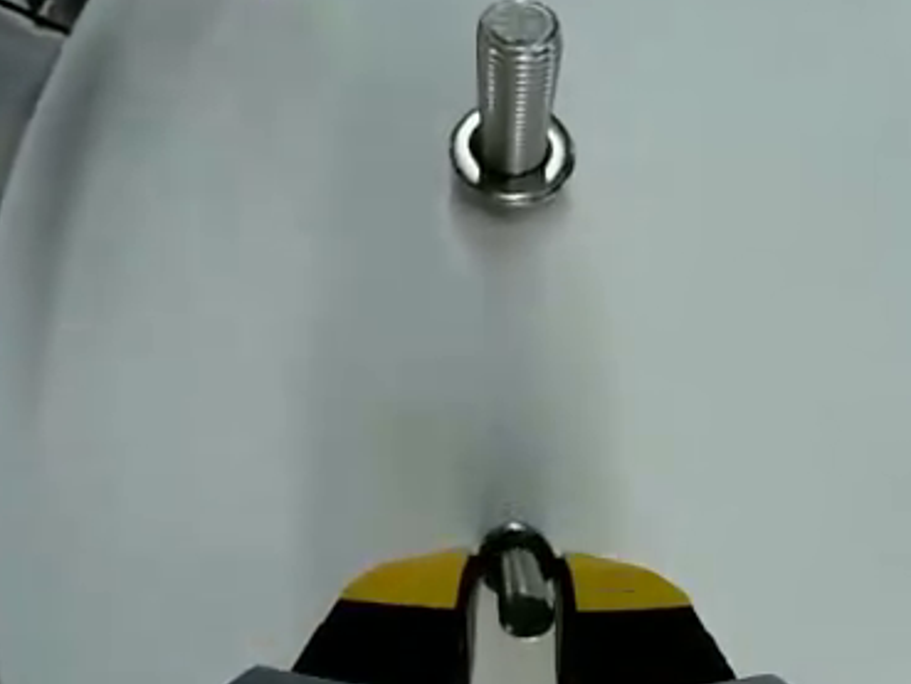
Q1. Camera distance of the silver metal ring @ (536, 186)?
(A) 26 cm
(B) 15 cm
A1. B

